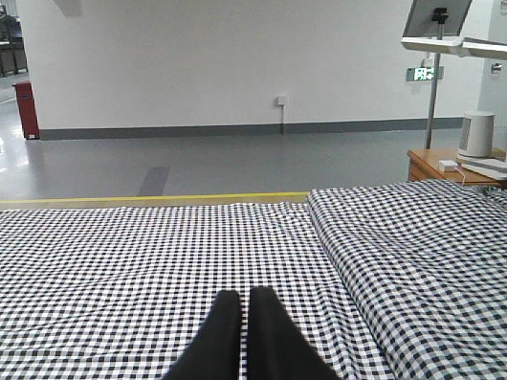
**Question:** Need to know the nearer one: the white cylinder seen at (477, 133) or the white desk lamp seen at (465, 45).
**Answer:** white desk lamp

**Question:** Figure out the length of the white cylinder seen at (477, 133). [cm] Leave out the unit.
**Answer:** 18.1

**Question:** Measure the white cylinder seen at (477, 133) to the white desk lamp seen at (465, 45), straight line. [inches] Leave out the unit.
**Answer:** 18.8

